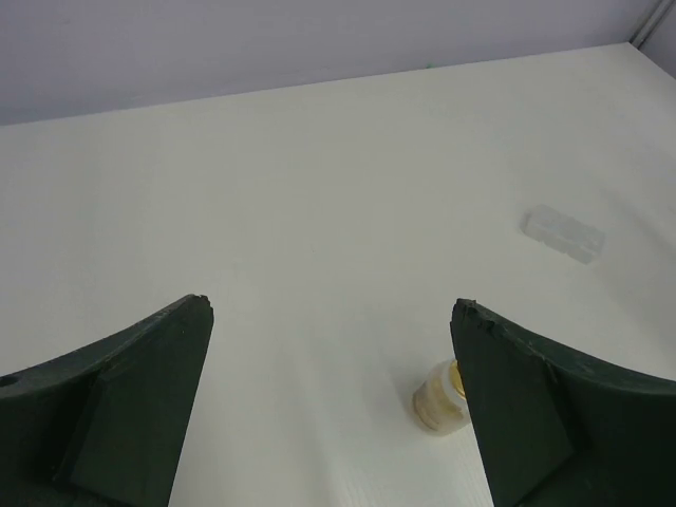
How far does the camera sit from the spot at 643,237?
The distance from the camera to the spot at 643,237 is 52.3 cm.

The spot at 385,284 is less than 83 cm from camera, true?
yes

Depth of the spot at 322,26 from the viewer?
In this image, the depth of the spot at 322,26 is roughly 58.7 cm.

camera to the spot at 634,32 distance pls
From the viewpoint of this photo, the spot at 634,32 is 80.7 cm away.

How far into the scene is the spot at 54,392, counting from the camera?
From where the picture was taken, the spot at 54,392 is about 6.7 cm away.

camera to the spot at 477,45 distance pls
The spot at 477,45 is at a depth of 70.9 cm.

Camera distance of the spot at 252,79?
From where the picture was taken, the spot at 252,79 is about 61.7 cm away.

